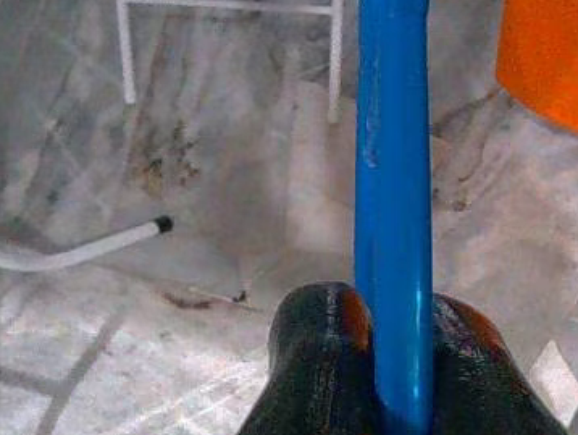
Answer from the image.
Camera distance of pixel <267, 80>? (Unit: centimetres) Answer in a sentence.
Answer:
Pixel <267, 80> appears at a camera distance of 121.9 cm.
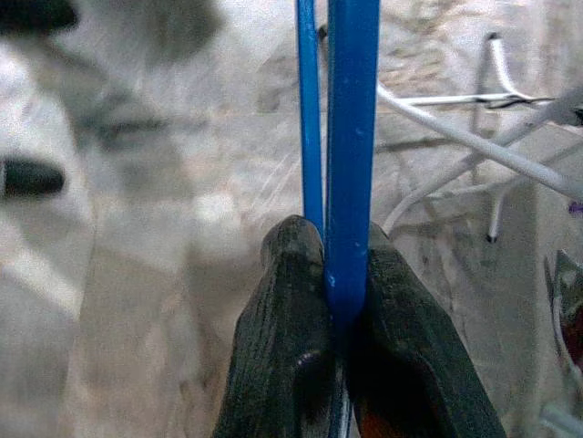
Camera distance of pixel <487, 88>? (Unit: centimetres) Answer in a sentence.
Answer:
Pixel <487, 88> appears at a camera distance of 98.0 cm.
